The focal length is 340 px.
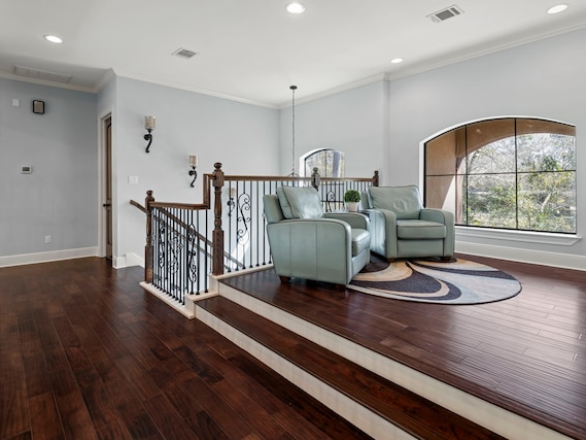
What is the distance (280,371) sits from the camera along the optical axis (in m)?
2.04

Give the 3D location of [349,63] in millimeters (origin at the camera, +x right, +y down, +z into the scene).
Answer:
(788, -2181, 4701)

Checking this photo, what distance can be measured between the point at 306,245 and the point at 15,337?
2.34 m

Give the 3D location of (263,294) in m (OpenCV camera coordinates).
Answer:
(-0.25, 0.62, 2.80)

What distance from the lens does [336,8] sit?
130 inches

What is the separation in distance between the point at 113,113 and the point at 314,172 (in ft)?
10.1

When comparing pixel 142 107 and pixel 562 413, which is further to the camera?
pixel 142 107

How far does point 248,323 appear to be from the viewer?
2513 millimetres

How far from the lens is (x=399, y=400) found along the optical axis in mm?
1605

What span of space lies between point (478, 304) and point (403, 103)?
11.5 feet

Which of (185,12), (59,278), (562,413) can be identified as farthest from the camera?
(59,278)

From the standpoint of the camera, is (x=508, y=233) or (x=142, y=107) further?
(x=142, y=107)

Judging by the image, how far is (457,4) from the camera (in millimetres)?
3239

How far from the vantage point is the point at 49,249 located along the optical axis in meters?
5.26

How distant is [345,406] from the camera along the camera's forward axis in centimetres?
165

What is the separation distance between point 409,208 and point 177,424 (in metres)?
3.62

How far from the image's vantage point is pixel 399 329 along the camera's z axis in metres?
2.10

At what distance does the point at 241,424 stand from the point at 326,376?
49 centimetres

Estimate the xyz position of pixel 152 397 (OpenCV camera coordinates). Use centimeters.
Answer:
(-75, 94, 179)

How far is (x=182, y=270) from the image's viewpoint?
153 inches

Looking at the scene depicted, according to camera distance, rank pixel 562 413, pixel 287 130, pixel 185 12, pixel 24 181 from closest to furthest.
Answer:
pixel 562 413
pixel 185 12
pixel 24 181
pixel 287 130

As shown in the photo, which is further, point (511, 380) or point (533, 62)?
point (533, 62)

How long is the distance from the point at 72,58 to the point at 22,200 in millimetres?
2271
